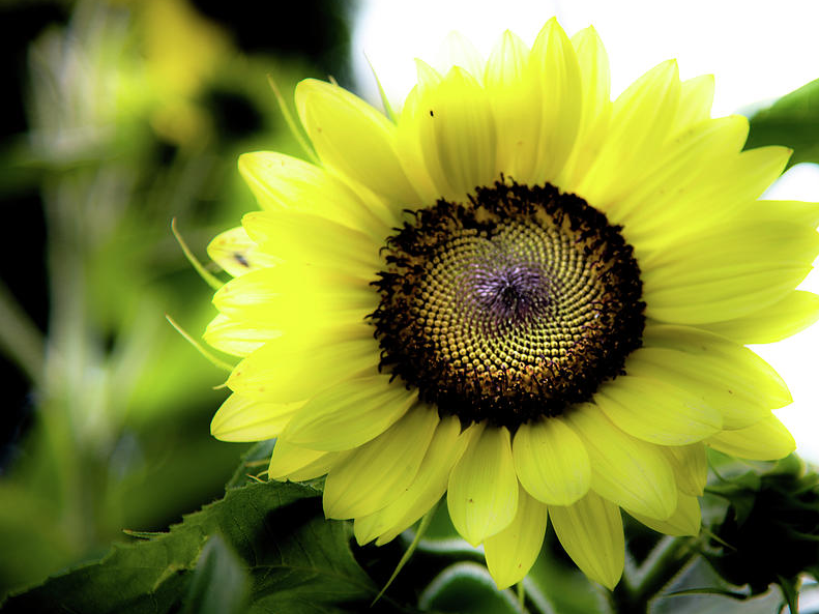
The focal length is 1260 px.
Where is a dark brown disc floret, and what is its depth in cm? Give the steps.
Position in the image: (508, 304)
Edge pixels: (374, 323), (639, 286)
Size in pixels = √((639 - 374)² + (323 - 286)²) = 268 px
Real size ≈ 6.9 cm
Distance from the camera = focal length · real size / size in pixels = 1260 · 6.9 / 268 = 32.4 cm
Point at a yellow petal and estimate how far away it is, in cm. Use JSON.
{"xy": [727, 270], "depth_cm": 29.5}
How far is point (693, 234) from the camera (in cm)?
30.0
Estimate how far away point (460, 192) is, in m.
0.318
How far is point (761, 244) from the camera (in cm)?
28.8
